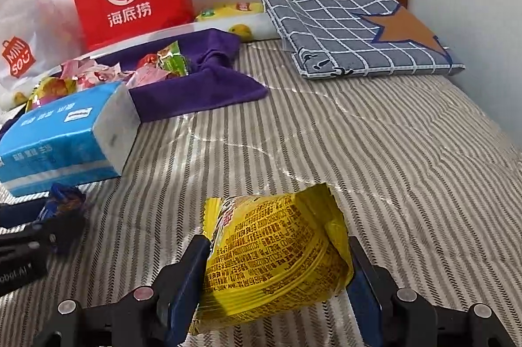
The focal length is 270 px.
Using a camera-centered coordinate system with x right, y down, z forward, where is the blue tissue pack, in mm?
(-151, -25, 166)

Provide the 3D position vector of the yellow snack packet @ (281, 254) in the camera's frame, axes x right, y down, z forward, in mm.
(2, 27, 87)

